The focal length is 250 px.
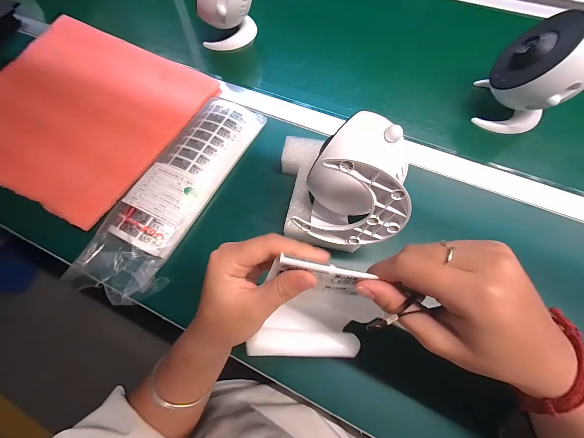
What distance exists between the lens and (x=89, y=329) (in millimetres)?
1100

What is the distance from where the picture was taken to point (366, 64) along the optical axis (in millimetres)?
507

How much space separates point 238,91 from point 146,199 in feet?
0.903

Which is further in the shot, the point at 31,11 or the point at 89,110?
the point at 31,11

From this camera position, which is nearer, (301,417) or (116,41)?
(301,417)

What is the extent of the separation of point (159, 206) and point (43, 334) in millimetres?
1264

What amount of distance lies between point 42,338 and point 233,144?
1.361 metres

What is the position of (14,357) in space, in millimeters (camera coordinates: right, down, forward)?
(-1193, 592, 1065)

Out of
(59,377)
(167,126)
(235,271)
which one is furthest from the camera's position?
(59,377)

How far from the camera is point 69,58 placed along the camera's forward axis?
0.481 metres

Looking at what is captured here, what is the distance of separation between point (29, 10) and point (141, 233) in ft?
2.914

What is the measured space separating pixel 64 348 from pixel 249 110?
4.437 feet

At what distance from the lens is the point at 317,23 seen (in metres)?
0.539

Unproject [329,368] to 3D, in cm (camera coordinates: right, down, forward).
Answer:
(4.5, 18.0, 29.9)

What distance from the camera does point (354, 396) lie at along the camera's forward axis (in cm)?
28.0

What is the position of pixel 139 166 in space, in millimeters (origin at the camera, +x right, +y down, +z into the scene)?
(-255, -88, 412)

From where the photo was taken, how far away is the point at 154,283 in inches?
12.94

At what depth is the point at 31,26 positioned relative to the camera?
580 millimetres

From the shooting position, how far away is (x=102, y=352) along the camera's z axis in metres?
1.107

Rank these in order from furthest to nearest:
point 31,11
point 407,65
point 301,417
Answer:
point 31,11 → point 407,65 → point 301,417

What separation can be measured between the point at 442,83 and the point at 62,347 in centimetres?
162.6

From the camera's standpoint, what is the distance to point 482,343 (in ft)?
0.430

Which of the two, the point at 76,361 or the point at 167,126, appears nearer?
the point at 167,126
